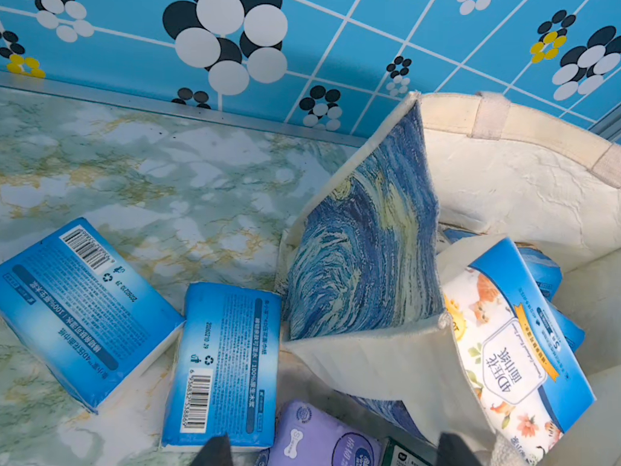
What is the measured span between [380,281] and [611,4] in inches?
22.93

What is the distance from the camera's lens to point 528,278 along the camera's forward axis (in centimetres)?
29.2

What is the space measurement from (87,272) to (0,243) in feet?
0.40

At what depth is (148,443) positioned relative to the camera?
14.85 inches

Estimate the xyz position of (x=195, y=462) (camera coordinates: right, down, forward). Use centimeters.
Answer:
(-2.3, 4.4, 8.5)

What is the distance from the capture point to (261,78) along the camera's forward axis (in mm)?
571

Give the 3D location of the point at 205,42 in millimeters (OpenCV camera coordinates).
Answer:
(-130, -225, 513)

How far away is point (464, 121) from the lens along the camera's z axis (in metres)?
0.32

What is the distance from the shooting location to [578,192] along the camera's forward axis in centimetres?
38.3

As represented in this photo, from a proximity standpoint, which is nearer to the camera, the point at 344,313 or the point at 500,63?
the point at 344,313

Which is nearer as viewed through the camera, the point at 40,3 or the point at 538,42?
the point at 40,3

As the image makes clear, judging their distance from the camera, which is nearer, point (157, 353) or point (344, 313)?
point (344, 313)

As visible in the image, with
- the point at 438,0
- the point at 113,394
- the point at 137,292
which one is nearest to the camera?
the point at 113,394

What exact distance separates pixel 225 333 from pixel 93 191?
8.87 inches

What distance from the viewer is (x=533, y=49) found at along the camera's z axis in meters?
0.61

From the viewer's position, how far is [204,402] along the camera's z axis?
345 millimetres

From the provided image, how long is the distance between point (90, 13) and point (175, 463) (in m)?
0.45

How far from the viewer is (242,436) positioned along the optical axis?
34.6 centimetres

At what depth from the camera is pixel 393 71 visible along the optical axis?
598mm

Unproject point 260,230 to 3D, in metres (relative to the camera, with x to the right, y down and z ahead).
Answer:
(-0.062, -0.004, 0.525)

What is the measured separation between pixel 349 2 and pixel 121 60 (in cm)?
29.2

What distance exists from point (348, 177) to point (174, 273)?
22.9 cm

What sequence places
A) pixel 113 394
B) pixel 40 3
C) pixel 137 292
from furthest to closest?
pixel 40 3 > pixel 137 292 > pixel 113 394
